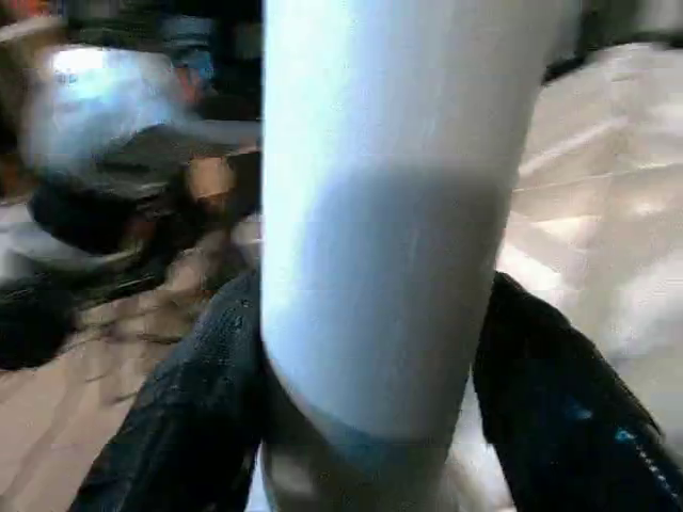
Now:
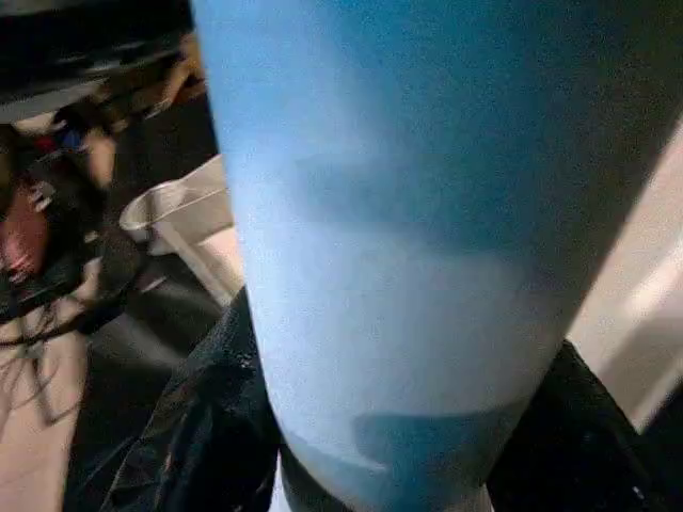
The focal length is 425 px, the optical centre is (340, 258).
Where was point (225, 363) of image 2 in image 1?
on the gripper
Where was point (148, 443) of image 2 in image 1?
on the gripper
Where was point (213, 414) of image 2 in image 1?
on the gripper
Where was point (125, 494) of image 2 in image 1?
on the gripper
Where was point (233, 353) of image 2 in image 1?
on the gripper
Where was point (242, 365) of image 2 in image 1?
on the gripper
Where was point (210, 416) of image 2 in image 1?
on the gripper
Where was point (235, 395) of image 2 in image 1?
on the gripper
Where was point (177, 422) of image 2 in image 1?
on the gripper
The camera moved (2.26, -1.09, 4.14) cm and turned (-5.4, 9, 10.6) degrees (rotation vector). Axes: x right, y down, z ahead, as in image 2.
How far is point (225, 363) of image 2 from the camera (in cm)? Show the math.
Match in image 1: it moves with the camera, so can't triangulate
Estimated depth: about 6.8 cm
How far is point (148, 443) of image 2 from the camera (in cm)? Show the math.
Match in image 1: it moves with the camera, so can't triangulate
Estimated depth: about 5.8 cm
